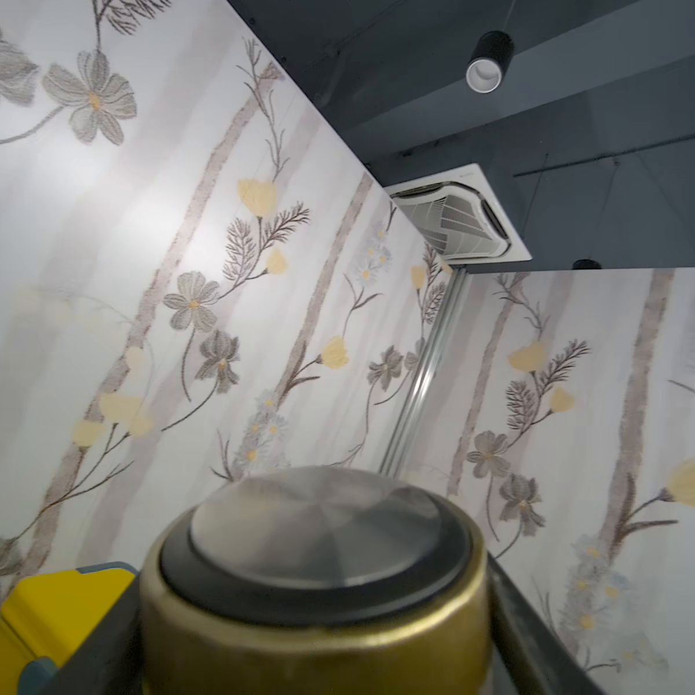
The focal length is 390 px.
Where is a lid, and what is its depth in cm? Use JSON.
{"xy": [321, 529], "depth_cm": 7.6}
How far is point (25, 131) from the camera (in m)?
0.488
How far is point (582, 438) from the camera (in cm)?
75.0
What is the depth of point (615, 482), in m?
0.694
